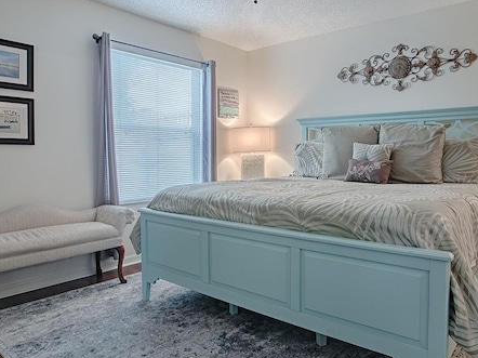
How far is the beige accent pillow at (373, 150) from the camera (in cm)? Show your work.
Edges: (352, 151), (391, 153)
Physical span ≈ 34.2 cm
Span in pixels = √((391 − 352)² + (153 − 151)²) = 39 px
Focal length ≈ 370 px
Distance from the camera = focal length × physical span / span in pixels = 370 × 34.2 / 39 = 324.5 cm
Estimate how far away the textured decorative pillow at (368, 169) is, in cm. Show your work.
Edges: (347, 170), (390, 172)
Physical span ≈ 36.1 cm
Span in pixels = √((390 − 347)² + (172 − 170)²) = 43 px
Distance from the camera = focal length × physical span / span in pixels = 370 × 36.1 / 43 = 310.6 cm
